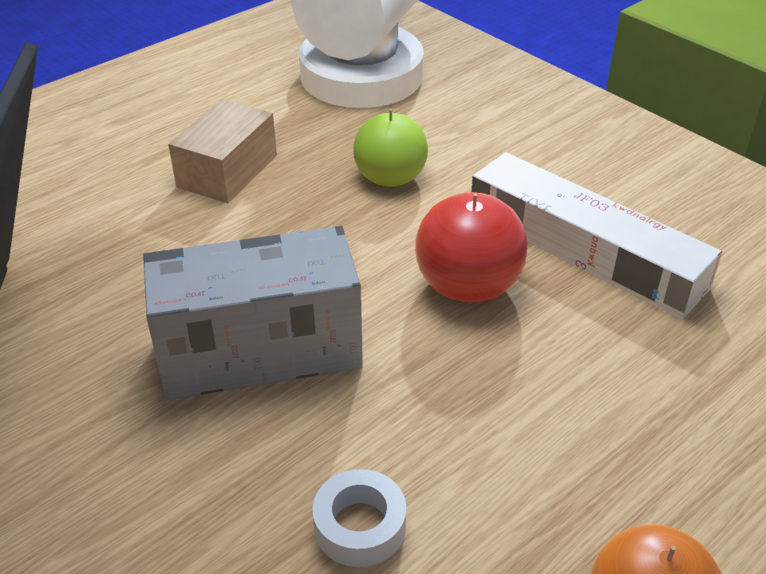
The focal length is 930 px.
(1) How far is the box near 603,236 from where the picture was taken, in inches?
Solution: 27.2 in.
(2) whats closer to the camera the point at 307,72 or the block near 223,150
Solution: The block near 223,150.
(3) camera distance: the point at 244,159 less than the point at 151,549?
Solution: No.
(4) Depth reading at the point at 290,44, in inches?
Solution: 39.1 in.
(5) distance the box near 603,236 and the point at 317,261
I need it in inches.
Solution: 8.8 in.
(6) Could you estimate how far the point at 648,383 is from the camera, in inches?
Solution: 24.9 in.
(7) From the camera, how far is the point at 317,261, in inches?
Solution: 24.0 in.
